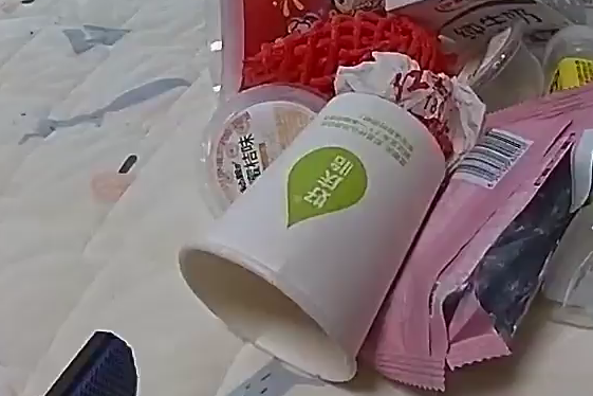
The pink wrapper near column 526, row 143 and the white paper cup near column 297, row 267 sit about 0.108 m from each other.
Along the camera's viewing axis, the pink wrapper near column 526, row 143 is 0.245 m out.
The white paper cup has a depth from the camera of 0.179 m.
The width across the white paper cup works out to 0.054 m.
